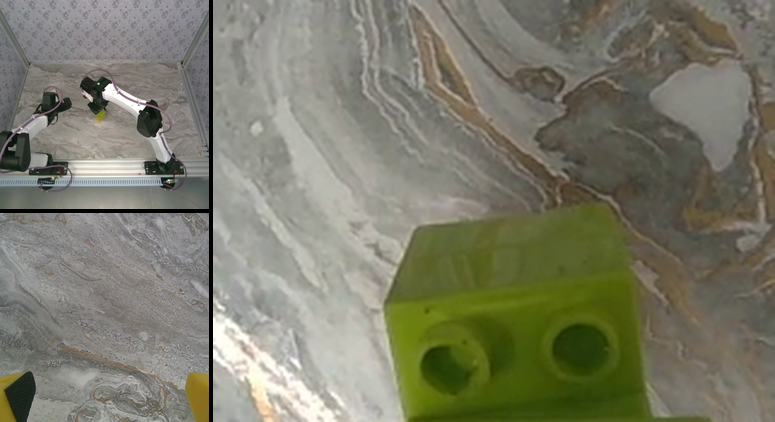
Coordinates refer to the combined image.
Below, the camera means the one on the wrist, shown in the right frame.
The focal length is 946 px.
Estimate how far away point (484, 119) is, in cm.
18.6
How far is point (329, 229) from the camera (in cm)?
19.3
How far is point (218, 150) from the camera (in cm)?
18.7
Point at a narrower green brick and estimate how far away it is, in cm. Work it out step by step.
Position in the image: (513, 314)
Edge pixels: (388, 327), (640, 309)
Apparent size = sqrt((640 - 388)**2 + (327 - 309)**2) = 253 px
Actual size ~ 2.8 cm
Depth = focal length * actual size / apparent size = 946 * 2.8 / 253 = 10.5 cm
